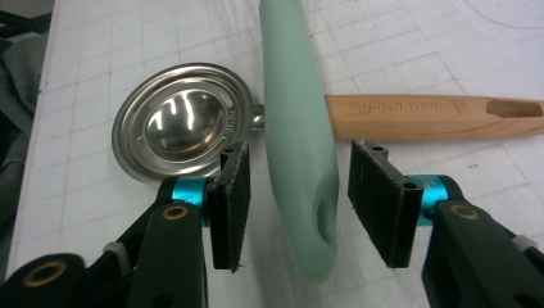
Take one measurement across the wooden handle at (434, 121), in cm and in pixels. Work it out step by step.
Actual size ~ 1.9 cm
Endpoints: (434, 95), (434, 139)
Size in the image = 139 - 95 = 44 px
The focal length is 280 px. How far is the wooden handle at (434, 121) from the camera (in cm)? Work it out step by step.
Distance = focal length * actual size / size in the image = 280 * 1.9 / 44 = 12.1 cm
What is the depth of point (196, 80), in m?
0.15
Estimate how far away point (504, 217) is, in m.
0.11
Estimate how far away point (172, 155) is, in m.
0.14
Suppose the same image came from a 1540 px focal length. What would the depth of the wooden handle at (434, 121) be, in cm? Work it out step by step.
Distance = focal length * actual size / size in the image = 1540 * 1.9 / 44 = 66.5 cm
